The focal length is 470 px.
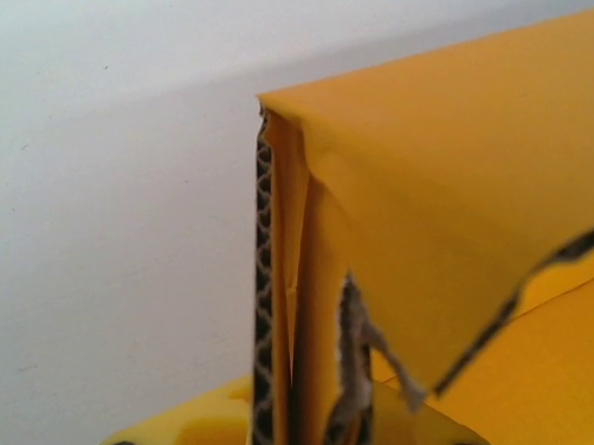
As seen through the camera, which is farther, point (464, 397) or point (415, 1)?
point (415, 1)

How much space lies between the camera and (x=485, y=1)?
8.19 inches

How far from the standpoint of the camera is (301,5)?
0.202 meters

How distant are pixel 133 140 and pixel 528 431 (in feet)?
0.535

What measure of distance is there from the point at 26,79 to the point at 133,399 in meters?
0.131

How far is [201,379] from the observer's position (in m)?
0.147

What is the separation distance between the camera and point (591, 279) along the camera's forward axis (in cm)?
15.6

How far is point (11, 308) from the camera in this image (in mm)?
151

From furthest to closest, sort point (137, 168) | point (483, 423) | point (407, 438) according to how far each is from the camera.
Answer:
point (137, 168)
point (483, 423)
point (407, 438)

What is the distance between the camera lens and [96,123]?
177mm

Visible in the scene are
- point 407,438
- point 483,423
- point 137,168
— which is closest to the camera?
point 407,438

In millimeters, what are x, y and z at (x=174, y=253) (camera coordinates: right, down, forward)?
(-42, 11, 160)

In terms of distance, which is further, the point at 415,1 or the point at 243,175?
the point at 415,1

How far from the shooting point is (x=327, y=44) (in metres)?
0.195

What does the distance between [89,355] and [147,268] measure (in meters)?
0.033

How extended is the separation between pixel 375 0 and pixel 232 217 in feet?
0.390

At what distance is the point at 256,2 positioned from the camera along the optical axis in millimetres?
201

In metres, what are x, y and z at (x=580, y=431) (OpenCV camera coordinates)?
(0.082, 0.060, 0.133)

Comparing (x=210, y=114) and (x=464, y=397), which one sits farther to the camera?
(x=210, y=114)

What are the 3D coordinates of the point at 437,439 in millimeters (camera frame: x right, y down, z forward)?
(21, 32, 69)

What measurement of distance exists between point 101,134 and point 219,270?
0.071 metres

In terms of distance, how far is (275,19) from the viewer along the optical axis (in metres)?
0.198
